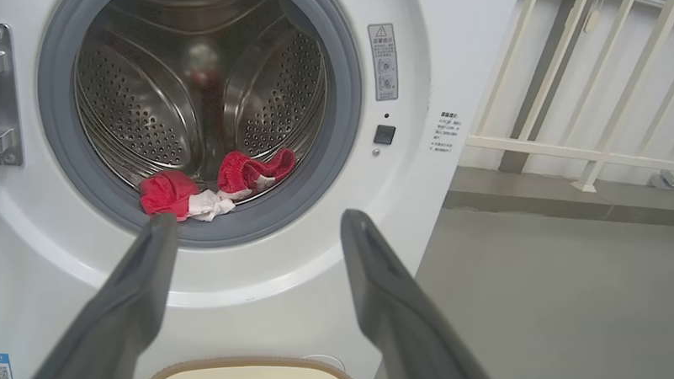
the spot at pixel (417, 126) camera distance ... 472mm.
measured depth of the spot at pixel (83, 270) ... 433mm.
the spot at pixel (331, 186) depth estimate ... 493mm.
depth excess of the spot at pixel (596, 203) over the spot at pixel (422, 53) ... 1172mm.
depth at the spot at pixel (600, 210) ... 1606mm.
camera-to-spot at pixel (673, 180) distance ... 1823mm.
